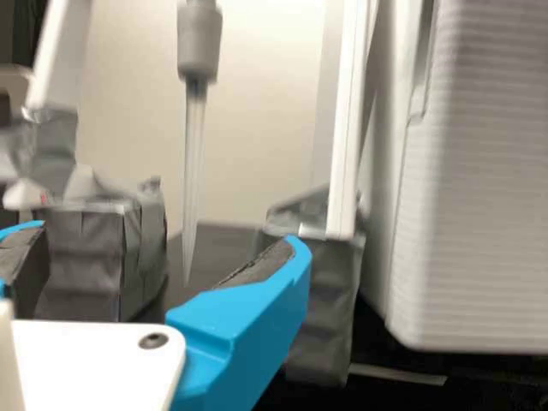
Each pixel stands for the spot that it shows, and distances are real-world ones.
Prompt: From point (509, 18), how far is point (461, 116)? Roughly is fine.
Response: 64 millimetres

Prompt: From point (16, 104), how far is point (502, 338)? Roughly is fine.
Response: 438 millimetres

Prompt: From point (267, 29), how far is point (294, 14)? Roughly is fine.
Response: 71 millimetres

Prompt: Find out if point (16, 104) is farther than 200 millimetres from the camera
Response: Yes

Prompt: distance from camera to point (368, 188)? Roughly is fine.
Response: 353 millimetres

